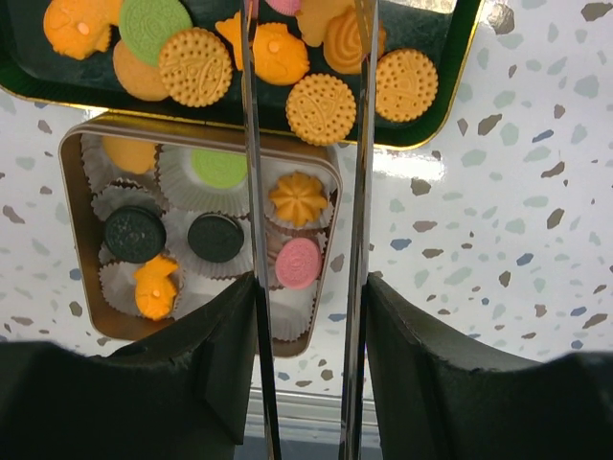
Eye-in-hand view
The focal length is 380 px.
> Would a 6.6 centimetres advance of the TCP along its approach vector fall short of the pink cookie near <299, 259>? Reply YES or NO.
YES
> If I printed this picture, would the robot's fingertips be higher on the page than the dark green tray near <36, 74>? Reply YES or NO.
NO.
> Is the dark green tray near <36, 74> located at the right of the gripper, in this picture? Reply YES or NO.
NO
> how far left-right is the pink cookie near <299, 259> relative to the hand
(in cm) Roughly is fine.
It comes to 1 centimetre left.
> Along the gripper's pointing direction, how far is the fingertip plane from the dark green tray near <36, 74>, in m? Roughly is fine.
Estimated 0.17 metres.
